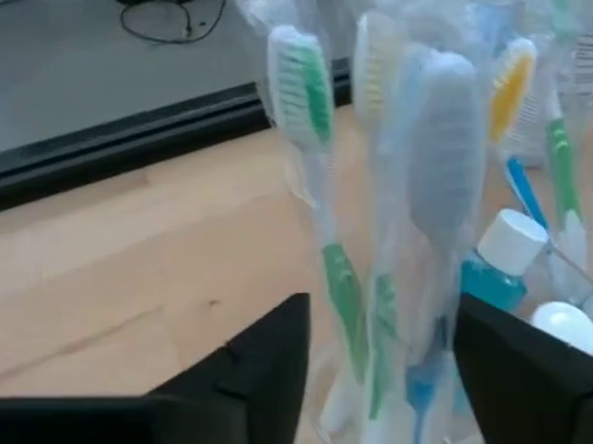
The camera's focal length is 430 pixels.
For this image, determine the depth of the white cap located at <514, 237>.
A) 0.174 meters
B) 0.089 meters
A)
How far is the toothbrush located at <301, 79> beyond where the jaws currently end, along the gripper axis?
0.015 meters.
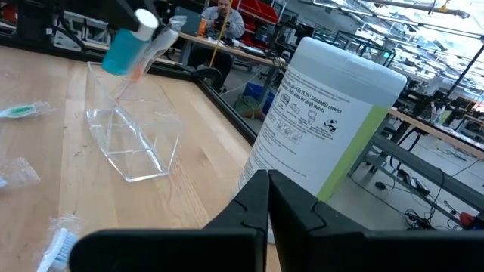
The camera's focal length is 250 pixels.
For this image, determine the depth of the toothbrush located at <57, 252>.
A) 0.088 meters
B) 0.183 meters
B)
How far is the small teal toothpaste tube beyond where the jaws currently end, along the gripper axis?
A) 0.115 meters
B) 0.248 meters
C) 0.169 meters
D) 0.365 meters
C)
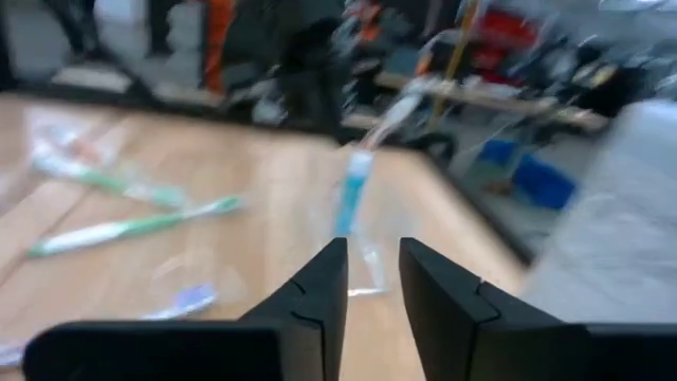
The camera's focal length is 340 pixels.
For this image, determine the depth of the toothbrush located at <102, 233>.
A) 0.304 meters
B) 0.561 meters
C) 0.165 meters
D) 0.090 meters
A)
